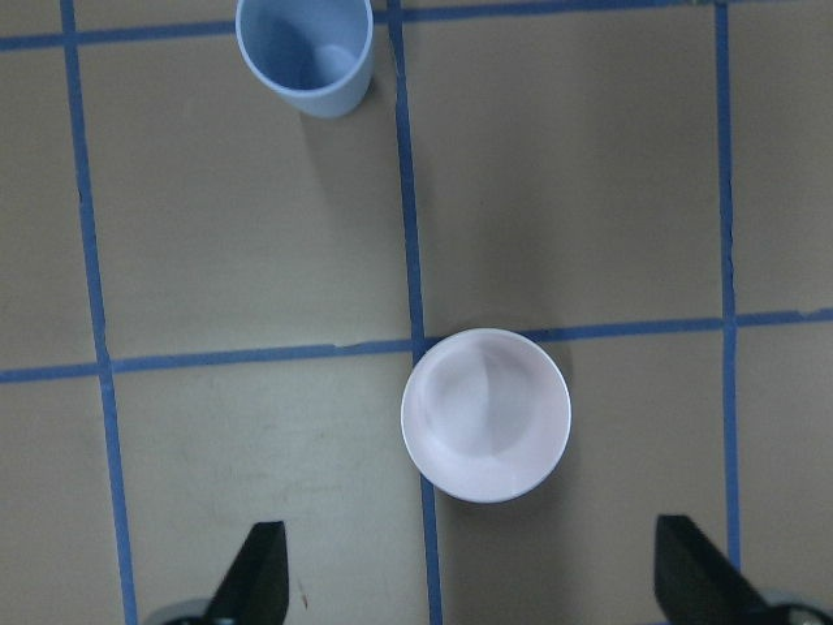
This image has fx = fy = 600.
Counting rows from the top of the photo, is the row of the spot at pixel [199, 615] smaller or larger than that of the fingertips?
Larger.
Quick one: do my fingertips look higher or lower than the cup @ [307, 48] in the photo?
Lower.
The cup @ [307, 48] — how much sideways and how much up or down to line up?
Left: 9.7cm, then up: 21.9cm.
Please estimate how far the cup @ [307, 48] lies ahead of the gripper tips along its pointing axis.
About 30.7cm.
